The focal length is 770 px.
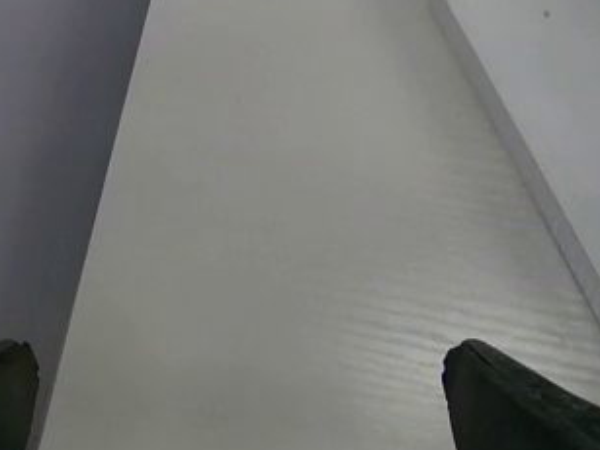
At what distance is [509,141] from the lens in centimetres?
24.4

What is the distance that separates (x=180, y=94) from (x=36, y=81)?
5.9 centimetres

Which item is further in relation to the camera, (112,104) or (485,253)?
(112,104)

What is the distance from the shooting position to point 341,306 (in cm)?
25.5

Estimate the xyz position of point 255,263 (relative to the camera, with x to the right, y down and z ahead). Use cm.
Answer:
(-1.6, 1.4, 26.7)

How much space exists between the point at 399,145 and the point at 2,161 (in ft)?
0.495

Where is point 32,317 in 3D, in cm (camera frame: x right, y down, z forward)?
(-10.6, 3.7, 29.7)

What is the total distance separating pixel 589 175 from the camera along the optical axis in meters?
0.243

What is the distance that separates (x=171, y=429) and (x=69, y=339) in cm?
5.4

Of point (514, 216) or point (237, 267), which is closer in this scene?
point (514, 216)

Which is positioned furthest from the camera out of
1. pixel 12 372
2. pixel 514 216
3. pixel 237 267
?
pixel 237 267

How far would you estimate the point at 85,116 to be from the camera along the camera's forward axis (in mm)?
310

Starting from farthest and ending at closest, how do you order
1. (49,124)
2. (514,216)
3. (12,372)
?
(49,124) → (514,216) → (12,372)

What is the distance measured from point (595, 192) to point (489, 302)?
47 mm

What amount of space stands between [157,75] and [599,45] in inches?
6.23

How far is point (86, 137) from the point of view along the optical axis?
30.9cm

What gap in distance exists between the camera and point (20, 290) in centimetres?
29.7

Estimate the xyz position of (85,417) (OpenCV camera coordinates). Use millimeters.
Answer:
(-78, 70, 270)

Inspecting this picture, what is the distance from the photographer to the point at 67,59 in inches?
12.15

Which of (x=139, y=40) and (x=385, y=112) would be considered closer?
(x=385, y=112)

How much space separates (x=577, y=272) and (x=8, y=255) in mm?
206

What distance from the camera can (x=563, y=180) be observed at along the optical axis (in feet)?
0.801

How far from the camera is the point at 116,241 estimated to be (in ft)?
0.934
